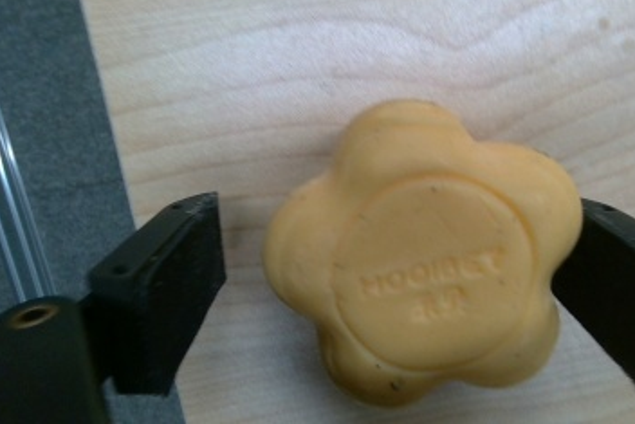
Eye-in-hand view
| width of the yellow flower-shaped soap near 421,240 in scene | 55 mm |
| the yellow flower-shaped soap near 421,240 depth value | 66 mm |
